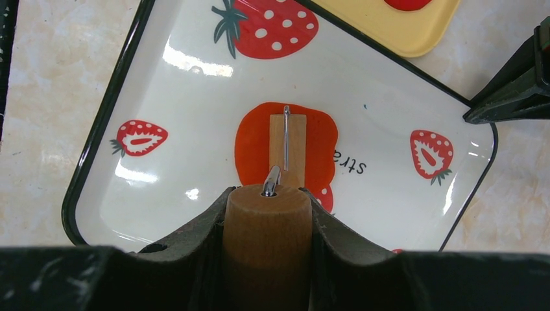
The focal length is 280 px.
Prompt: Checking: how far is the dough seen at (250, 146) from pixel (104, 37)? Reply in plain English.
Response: They're about 142 mm apart.

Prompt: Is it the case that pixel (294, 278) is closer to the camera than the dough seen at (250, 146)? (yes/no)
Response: yes

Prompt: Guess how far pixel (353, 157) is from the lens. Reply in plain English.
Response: I'd say 274 mm.

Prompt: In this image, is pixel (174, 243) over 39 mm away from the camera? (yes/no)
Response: yes

